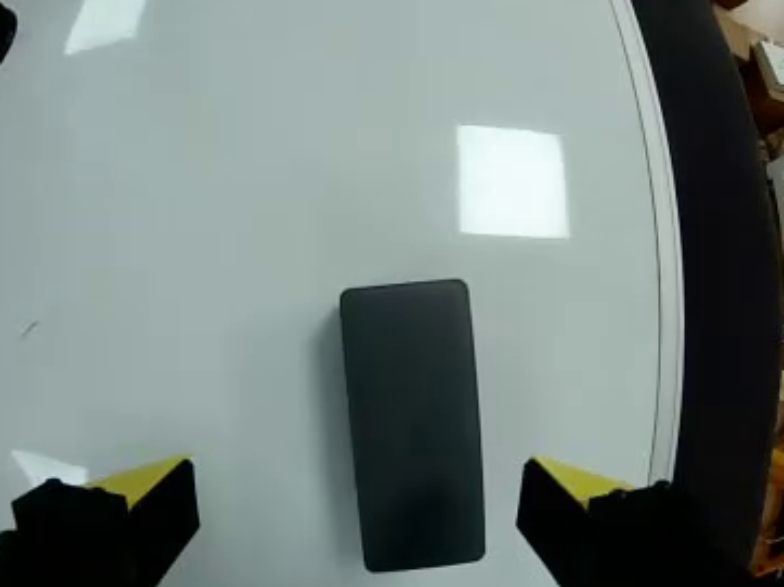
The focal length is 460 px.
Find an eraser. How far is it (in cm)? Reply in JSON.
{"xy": [412, 419], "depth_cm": 15.2}
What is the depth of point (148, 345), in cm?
19.8
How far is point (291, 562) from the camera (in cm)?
18.9
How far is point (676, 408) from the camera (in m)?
0.189
